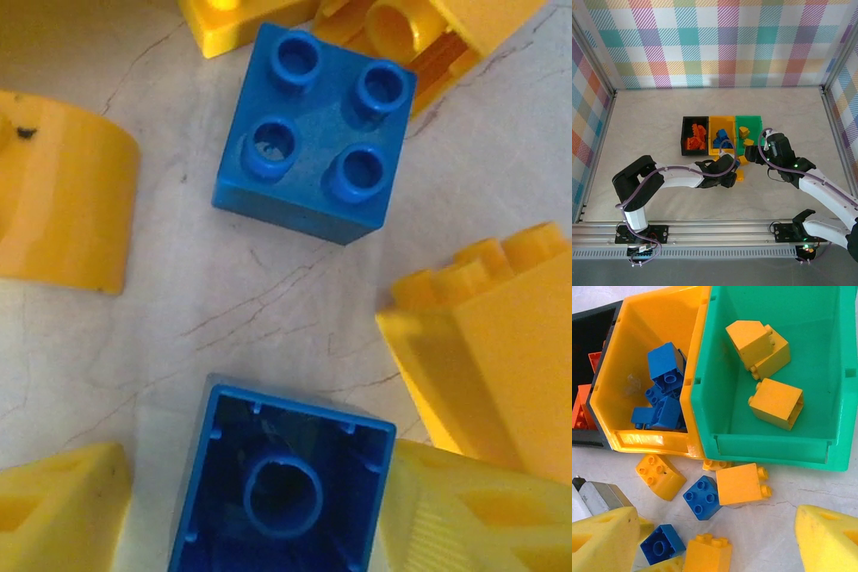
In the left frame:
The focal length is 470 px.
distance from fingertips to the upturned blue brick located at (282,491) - 1.0 cm
